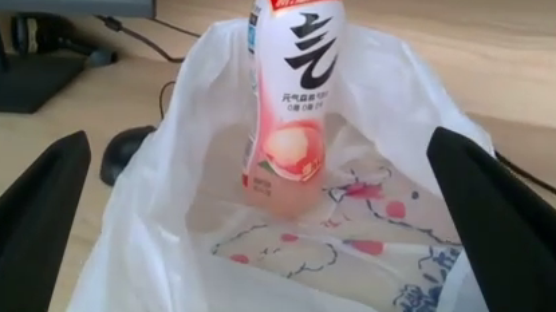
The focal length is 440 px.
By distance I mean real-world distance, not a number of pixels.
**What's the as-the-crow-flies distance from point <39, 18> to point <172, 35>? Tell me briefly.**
Somewhere around 21.6 cm.

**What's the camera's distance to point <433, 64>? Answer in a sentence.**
The depth is 56.7 cm.

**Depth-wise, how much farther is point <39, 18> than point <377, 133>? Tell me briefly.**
25.2 cm.

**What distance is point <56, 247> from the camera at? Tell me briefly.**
Somewhere near 9.2 cm.

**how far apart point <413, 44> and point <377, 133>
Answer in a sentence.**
The distance is about 21.9 cm.

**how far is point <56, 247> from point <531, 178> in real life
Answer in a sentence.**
The distance is about 45.9 cm.

